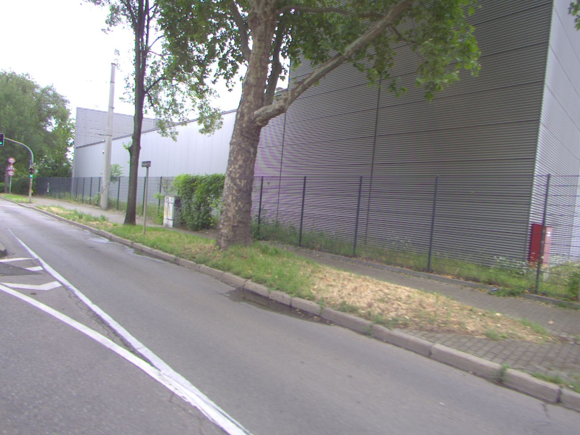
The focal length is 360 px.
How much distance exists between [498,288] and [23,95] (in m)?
62.4

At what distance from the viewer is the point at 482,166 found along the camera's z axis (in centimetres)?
1125

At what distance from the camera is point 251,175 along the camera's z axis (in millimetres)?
9387

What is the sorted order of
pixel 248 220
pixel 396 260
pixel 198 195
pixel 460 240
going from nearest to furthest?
pixel 248 220, pixel 396 260, pixel 460 240, pixel 198 195

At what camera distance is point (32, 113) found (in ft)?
154

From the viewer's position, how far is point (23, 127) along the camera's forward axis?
1755 inches

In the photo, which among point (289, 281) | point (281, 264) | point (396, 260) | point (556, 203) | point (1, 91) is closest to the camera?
point (289, 281)

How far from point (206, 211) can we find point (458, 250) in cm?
1160

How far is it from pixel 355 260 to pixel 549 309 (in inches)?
203

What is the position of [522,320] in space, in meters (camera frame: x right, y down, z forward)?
(3.94, 1.69, 5.89)

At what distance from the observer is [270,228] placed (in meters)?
17.0

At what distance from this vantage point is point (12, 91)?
44.7 metres

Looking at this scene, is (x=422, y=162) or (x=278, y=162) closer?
(x=422, y=162)

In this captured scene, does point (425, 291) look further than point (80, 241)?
No

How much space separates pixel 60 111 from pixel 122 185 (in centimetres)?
3415

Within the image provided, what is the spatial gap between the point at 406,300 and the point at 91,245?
995 centimetres

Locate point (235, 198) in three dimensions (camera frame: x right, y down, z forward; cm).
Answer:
(-140, -47, 922)

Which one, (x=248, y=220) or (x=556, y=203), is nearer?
(x=248, y=220)

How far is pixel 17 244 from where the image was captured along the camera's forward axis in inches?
398

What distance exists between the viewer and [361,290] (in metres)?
6.68

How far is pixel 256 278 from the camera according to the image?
7.54 metres

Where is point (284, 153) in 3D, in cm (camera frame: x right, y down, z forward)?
(-27, -315, 1828)

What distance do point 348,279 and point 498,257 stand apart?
235 inches
